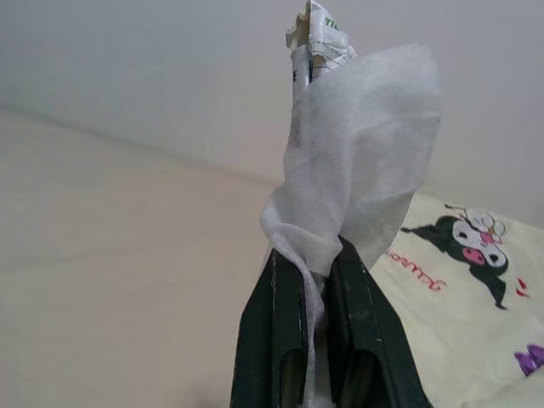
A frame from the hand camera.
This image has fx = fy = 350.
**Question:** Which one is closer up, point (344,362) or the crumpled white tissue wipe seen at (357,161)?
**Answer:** point (344,362)

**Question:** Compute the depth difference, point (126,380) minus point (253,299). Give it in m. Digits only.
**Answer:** 0.286

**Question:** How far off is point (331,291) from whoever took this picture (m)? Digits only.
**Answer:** 0.077

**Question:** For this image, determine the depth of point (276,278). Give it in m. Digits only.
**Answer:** 0.075

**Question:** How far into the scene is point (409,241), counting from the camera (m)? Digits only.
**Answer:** 0.621

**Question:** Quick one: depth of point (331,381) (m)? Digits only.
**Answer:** 0.075

